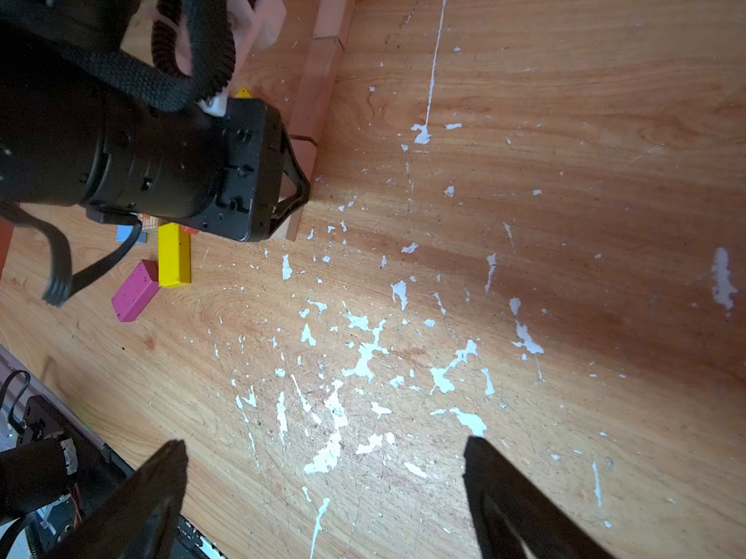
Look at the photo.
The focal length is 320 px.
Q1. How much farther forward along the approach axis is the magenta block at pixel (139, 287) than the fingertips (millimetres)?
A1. 219 mm.

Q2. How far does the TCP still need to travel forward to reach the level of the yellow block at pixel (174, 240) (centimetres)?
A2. 23 cm.

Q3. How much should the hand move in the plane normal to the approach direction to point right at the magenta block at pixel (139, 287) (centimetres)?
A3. 19 cm to the left, then 7 cm down.

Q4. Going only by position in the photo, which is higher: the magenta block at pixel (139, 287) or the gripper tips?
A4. The magenta block at pixel (139, 287).

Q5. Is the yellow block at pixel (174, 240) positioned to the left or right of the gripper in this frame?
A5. Left.

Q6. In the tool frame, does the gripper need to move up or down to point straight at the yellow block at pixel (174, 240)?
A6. Down.

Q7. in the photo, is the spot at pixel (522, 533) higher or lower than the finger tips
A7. Lower.

